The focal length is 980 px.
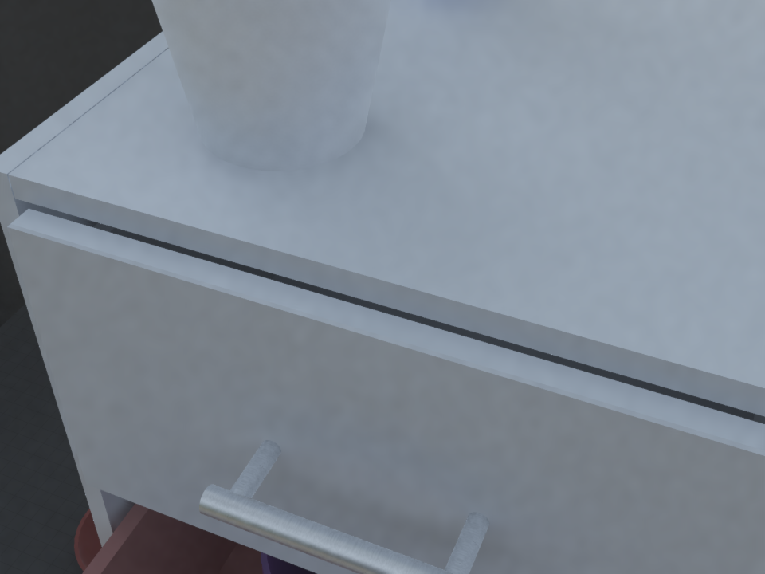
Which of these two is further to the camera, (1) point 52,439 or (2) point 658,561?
(1) point 52,439

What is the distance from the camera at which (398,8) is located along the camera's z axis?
45.4 cm

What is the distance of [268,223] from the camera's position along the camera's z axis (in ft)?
1.079

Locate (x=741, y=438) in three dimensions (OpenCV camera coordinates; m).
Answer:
(0.101, 0.043, 0.275)

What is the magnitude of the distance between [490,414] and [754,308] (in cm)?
8.6

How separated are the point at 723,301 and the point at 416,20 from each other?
211 mm

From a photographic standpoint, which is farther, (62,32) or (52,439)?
(62,32)

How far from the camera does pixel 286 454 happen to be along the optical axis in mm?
366

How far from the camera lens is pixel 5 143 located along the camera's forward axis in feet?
3.109

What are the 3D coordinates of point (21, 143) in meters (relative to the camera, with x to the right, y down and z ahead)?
(-0.134, -0.054, 0.365)

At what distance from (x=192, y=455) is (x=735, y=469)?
0.211 meters

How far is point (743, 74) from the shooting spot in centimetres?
40.8

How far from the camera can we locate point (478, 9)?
0.454 meters

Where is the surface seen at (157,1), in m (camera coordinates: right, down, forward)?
(-0.073, -0.093, 0.318)

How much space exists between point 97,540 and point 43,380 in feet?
0.727

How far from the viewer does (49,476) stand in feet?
2.849

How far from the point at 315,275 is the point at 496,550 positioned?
120mm

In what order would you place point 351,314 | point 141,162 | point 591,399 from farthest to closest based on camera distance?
point 141,162
point 351,314
point 591,399

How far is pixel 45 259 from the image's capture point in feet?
1.153

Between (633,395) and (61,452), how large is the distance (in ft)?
2.340

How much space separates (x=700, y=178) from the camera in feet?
1.149

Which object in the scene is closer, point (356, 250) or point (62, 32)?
point (356, 250)

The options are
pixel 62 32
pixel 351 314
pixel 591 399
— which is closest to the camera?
pixel 591 399
